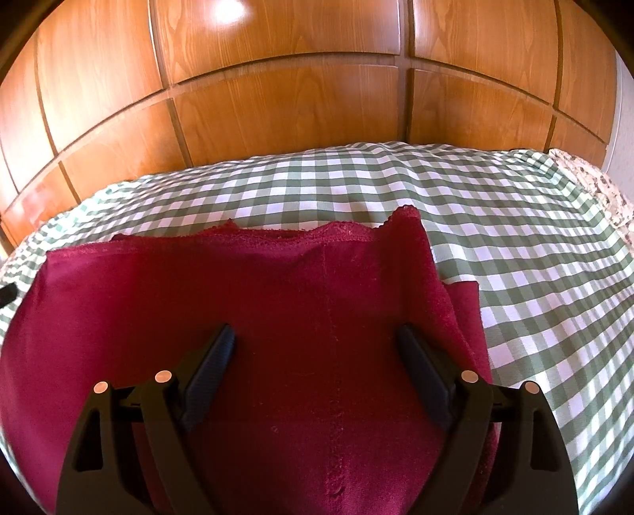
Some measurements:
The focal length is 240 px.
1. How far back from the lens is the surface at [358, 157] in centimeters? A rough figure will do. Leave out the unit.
28
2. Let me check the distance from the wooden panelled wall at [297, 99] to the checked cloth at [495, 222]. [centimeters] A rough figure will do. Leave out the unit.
34
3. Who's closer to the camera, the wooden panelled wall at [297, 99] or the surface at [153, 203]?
surface at [153, 203]
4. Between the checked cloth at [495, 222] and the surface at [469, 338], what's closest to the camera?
surface at [469, 338]
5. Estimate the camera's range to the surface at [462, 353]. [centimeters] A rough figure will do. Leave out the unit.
9
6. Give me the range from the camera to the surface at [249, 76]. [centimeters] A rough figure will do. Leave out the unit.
29
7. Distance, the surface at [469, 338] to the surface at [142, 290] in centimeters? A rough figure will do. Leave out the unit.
20
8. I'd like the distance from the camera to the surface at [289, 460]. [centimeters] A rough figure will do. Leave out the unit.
7
